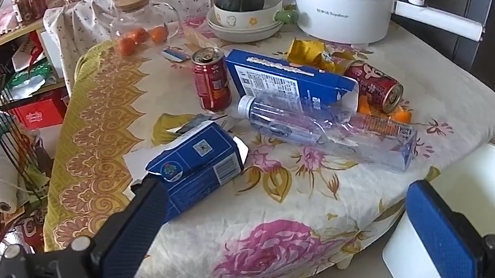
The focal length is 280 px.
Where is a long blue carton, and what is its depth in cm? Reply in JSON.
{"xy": [289, 84], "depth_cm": 35.6}
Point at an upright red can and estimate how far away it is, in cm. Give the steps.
Position in the image: (210, 84)
Edge pixels: (194, 83), (227, 76)
Apparent span = sqrt((227 - 194)**2 + (83 - 76)**2) = 34 px
Actual span ~ 4.9 cm
Depth = focal length * actual span / apparent span = 280 * 4.9 / 34 = 40.4 cm
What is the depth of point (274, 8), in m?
0.56
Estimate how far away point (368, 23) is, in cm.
53.5
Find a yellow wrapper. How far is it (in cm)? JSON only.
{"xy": [310, 52], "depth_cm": 40.2}
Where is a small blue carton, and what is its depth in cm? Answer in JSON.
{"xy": [195, 169], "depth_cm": 27.2}
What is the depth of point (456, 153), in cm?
34.3
